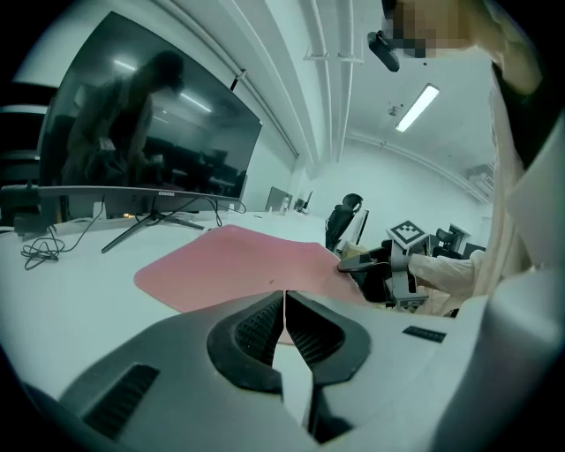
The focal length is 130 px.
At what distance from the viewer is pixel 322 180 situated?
3059 millimetres

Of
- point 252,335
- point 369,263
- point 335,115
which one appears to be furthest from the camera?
point 335,115

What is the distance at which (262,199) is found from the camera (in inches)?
66.31

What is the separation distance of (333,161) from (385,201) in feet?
5.062

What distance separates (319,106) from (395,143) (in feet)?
7.264

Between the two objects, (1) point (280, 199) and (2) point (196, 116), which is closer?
(2) point (196, 116)

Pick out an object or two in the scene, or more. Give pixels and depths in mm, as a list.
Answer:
- mat (234, 264): 289 mm

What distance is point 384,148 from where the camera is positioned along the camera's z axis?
99.62 inches

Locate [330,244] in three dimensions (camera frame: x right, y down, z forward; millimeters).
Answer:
(486, 202, 1317)

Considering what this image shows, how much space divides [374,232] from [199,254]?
3.465 m

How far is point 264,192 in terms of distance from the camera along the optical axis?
5.491 ft

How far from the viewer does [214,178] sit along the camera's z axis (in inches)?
16.04

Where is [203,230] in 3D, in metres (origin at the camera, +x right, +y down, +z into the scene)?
(-0.254, 0.020, 0.388)

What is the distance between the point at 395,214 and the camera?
2616 mm

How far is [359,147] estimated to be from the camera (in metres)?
2.714

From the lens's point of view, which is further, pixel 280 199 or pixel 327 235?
pixel 280 199

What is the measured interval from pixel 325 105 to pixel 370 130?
2.203 metres

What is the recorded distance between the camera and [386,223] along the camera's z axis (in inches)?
106.37
